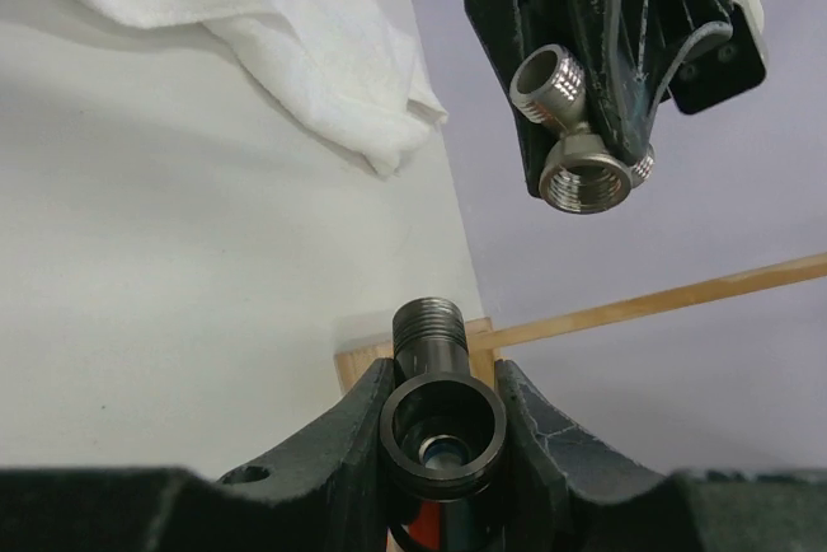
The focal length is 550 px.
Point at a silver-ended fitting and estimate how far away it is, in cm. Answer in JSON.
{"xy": [587, 181], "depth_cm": 15.9}
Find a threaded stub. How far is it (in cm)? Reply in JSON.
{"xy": [426, 318], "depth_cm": 14.5}
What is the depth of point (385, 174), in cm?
65.9
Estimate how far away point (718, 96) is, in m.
0.263
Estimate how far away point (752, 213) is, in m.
0.635
